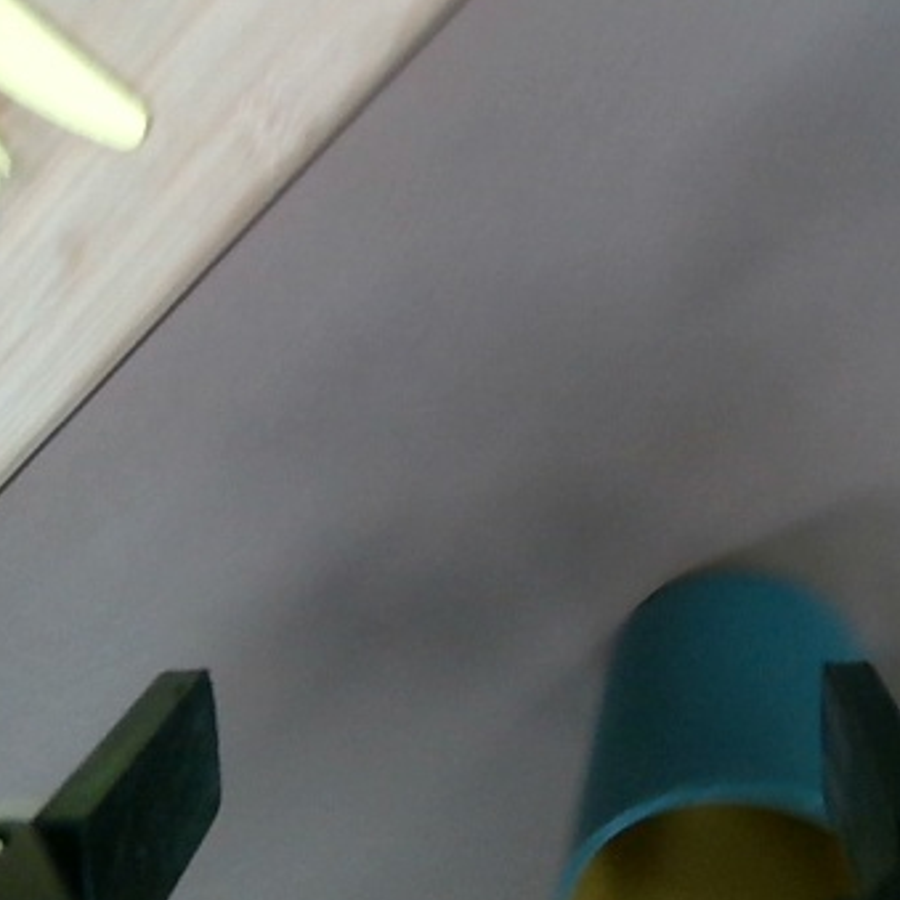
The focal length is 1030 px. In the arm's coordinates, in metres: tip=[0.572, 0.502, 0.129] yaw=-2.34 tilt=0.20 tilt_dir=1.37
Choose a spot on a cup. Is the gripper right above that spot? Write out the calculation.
Cup: pixel (728, 768)
Spot straight below the gripper: (623, 419)
Gap right in the picture ≈ 0.033 m
Gap up in the picture ≈ -0.038 m
Picture right, in the arm's axes = (cos(yaw), sin(yaw)) = (cos(-2.34), sin(-2.34)) = (-0.696, -0.718)
Picture up, in the arm's axes = (-sin(yaw), cos(yaw)) = (0.718, -0.696)
Move = gap right × picture right + gap up × picture up = 0.033 × (-0.696, -0.718) + (-0.038) × (0.718, -0.696) = (-0.050, 0.003) m
Target = tip + move = (0.572, 0.502) + (-0.050, 0.003) = (0.522, 0.505) m
Distance to move = √((-0.050)² + 0.003²) = 0.050 m
Lined up (within 0.02 m)? 0.050 ≥ 0.02, so no
